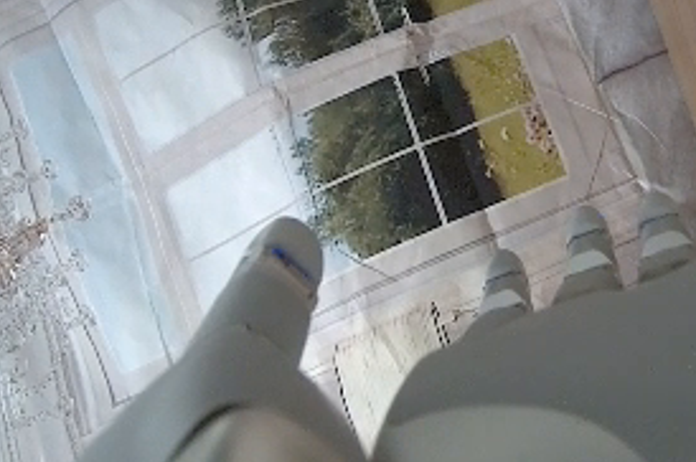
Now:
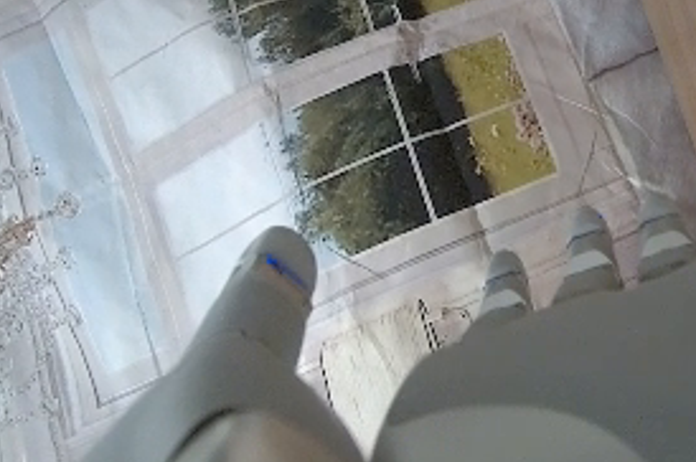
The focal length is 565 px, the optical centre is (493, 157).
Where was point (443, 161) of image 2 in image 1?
[453, 164]
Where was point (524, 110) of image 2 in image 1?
[533, 113]
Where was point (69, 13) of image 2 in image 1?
[77, 16]
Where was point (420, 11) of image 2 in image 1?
[429, 13]
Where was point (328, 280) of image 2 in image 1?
[341, 283]
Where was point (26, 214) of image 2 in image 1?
[38, 216]
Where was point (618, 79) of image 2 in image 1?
[627, 82]
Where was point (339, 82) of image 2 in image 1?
[349, 85]
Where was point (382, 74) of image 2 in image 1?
[392, 78]
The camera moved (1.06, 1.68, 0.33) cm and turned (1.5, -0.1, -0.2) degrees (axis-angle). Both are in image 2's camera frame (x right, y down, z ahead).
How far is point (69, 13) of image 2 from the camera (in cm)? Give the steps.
In image 1: (77, 16)
Lens distortion: small, but non-square pixels can throw off triangulation
Estimated depth ≈ 61.9 cm
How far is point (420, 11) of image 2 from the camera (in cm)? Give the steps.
In image 1: (429, 13)
Lens distortion: small, but non-square pixels can throw off triangulation
Estimated depth ≈ 58.2 cm
